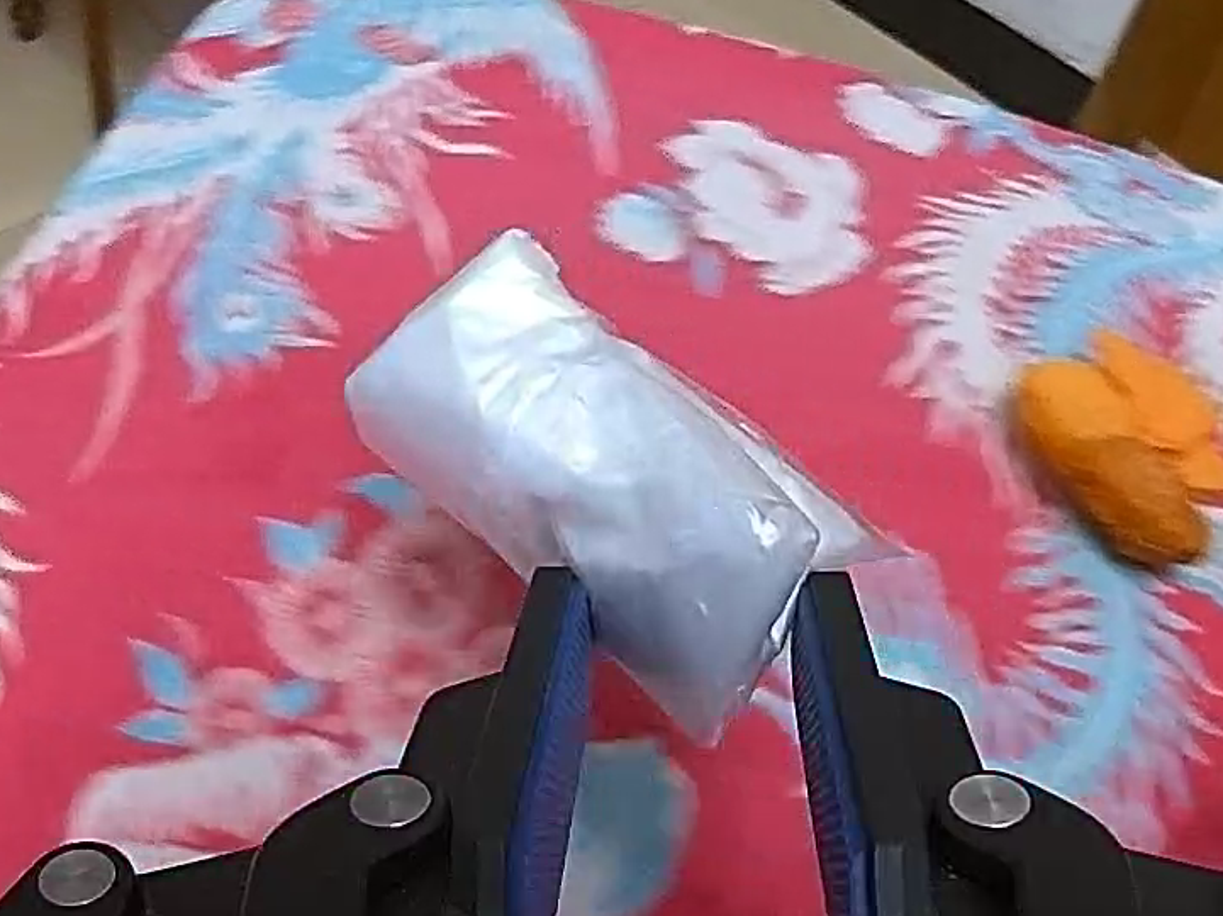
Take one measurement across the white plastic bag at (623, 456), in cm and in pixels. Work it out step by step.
Real size ≈ 3.3 cm
Edge pixels: (519, 572), (690, 384)
Size in the image = sqrt((690 - 519)^2 + (572 - 384)^2) = 254 px
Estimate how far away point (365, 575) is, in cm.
18.4
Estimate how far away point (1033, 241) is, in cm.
32.1
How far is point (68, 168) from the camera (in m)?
1.018
